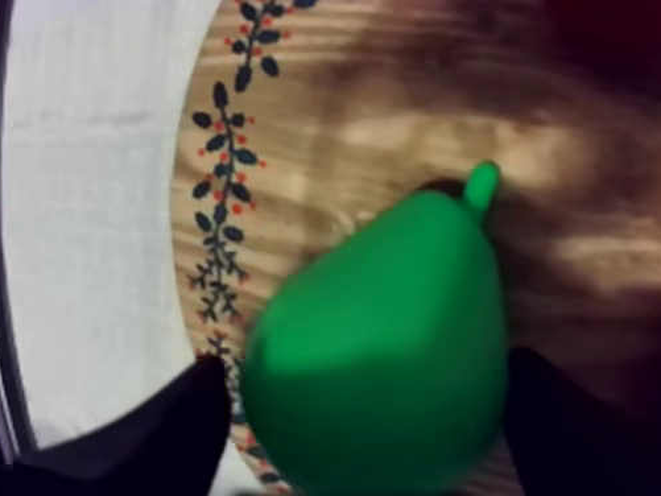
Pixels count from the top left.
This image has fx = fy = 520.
Query: Find the depth of the spot at pixel x=114, y=256. Use metres. Return JSON.
Result: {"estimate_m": 0.20}
Query: From the camera, how far is the spot at pixel x=41, y=125 (metres)? Return JSON.
Result: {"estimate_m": 0.21}
Query: How far away does the spot at pixel x=83, y=253 sit from the point where this was shot (metres)? Return JSON.
Result: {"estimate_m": 0.21}
Query: Estimate the depth separation of the spot at pixel x=98, y=314 relative to the spot at pixel x=494, y=351. Use metres. Return JSON.
Result: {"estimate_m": 0.10}
Query: Depth estimate for the spot at pixel x=157, y=235, please. Use metres. Return JSON.
Result: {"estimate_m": 0.19}
Query: Tell me the distance between the camera and the spot at pixel x=235, y=385. Use metres. Return JSON.
Result: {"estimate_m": 0.17}
Query: Now find how far the spot at pixel x=41, y=125 is from the spot at pixel x=114, y=256. Use metres. Return JSON.
Result: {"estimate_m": 0.08}
